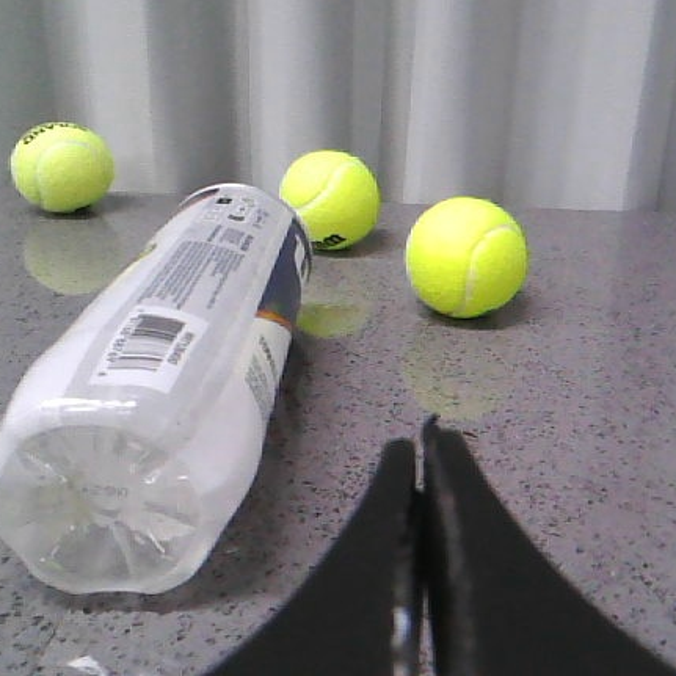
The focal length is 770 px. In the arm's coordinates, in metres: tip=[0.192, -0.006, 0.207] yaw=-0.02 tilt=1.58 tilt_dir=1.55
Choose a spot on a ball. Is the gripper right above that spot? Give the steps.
Ball: at (466, 248)
Going straight down, the gripper lands: below the picture
Offset right in the picture ≈ 0.024 m
Offset up in the picture ≈ 0.279 m
Picture right, in the arm's axes = (cos(yaw), sin(yaw)) = (cos(-0.02), sin(-0.02)) = (1.000, -0.020)
Picture up, in the arm's axes = (-sin(yaw), cos(yaw)) = (0.020, 1.000)
Move = offset right × picture right + offset up × picture up = 0.024 × (1.000, -0.020) + 0.279 × (0.020, 1.000) = (0.030, 0.279) m
Goal = tip + move = (0.192, -0.006) + (0.030, 0.279) = (0.222, 0.273) m
Length of the move = √(0.030² + 0.279²) = 0.281 m
Lined up (within 0.02 m)? 0.281 ≥ 0.02, so no
